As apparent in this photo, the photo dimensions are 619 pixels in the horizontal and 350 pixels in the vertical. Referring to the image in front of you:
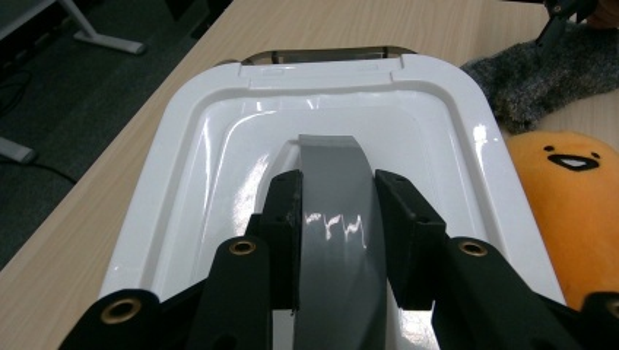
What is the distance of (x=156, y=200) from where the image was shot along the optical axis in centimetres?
15.9

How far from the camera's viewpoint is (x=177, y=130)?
184 mm

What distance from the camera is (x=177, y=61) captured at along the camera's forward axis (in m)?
1.61

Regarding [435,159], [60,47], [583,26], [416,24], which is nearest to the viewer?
[435,159]

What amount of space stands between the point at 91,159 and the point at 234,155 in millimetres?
1444

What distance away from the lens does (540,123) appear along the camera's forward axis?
1.170 feet

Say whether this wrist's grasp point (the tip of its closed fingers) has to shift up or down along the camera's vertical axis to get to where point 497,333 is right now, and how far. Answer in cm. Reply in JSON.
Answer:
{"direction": "down", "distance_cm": 1.7}

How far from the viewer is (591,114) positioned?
0.35m

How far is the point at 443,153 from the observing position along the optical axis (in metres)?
0.17

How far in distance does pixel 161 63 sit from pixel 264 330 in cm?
184.2

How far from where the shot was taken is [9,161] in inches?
54.31

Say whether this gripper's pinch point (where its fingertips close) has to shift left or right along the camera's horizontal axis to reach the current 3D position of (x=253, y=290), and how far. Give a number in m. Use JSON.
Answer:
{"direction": "left", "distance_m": 0.020}

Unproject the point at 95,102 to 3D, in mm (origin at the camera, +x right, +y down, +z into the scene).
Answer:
(-1033, -350, 1518)

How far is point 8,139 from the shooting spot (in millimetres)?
1456

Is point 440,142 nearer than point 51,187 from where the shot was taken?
Yes

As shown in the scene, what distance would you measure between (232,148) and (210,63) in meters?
0.35

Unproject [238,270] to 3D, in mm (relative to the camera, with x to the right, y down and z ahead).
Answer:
(-14, 19, 63)

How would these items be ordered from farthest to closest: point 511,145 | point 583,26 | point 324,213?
point 583,26 → point 511,145 → point 324,213

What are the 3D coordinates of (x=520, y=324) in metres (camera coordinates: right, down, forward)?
(0.033, 0.024, 0.050)

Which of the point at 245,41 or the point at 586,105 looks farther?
the point at 245,41

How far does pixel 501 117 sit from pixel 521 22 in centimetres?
19.6

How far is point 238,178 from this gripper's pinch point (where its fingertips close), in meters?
0.08

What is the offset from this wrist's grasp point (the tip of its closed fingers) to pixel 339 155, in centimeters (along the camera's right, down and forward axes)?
(0.2, -1.5, 0.5)

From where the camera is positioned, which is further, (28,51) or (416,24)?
(28,51)

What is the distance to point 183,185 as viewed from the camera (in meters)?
0.17

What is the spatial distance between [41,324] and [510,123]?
20.22 inches

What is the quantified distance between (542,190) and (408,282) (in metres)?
0.18
